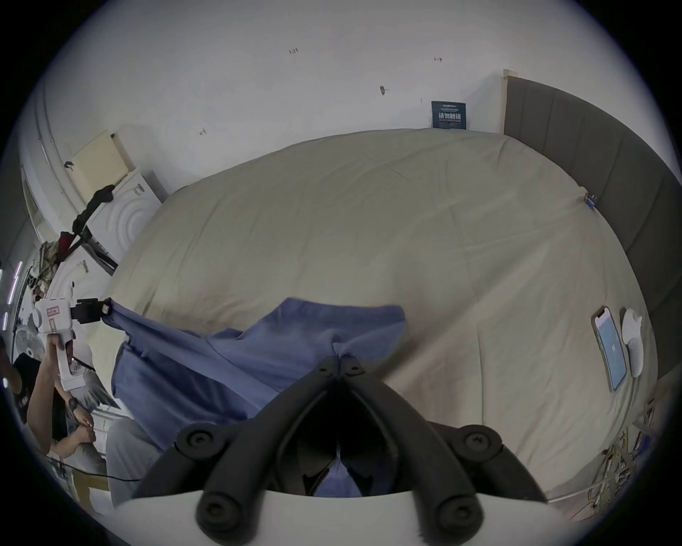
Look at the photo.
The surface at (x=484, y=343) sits 19.3 cm from the camera.
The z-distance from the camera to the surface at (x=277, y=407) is 6.2 cm.
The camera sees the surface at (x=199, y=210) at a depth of 60.3 cm.
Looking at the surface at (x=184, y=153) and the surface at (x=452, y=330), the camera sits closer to the surface at (x=452, y=330).
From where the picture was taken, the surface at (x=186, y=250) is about 45.7 cm away.
